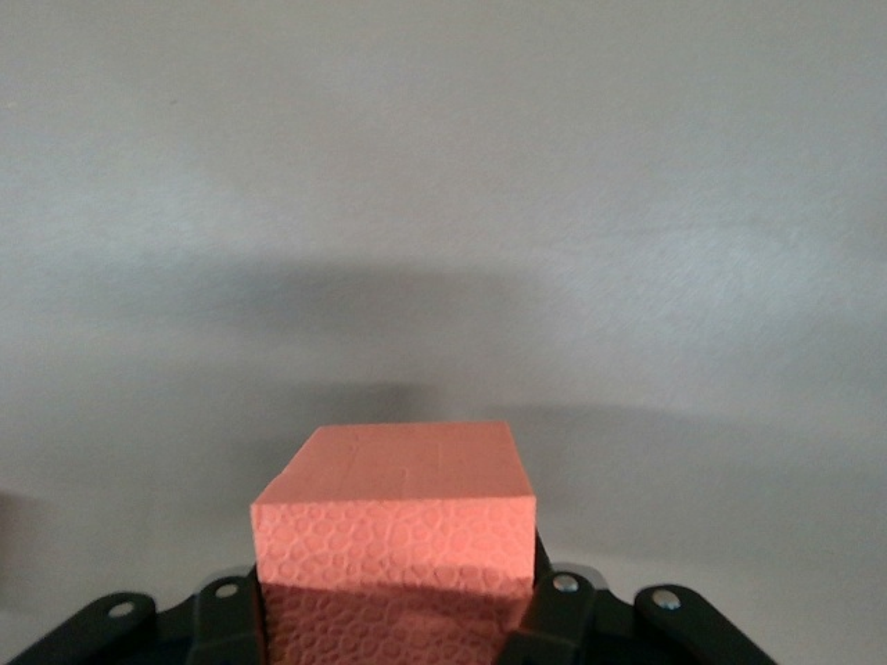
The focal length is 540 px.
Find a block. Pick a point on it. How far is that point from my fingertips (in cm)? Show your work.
Where the fingertips would meet: at (411, 529), depth ≈ 16.4 cm
Block: at (395, 529), depth ≈ 11.4 cm
Ahead = object depth − fingertip depth = 11.4 − 16.4 = -5.0 cm
Right of the fingertips ≈ 0.0 cm
Down from the fingertips ≈ -1.8 cm
Total distance = √(ahead² + right² + down²) = √((-5.0)² + 0.0² + (-1.8)²) = 5.3 cm
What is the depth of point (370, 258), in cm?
24.5
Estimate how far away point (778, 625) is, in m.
0.24
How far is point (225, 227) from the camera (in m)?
0.25
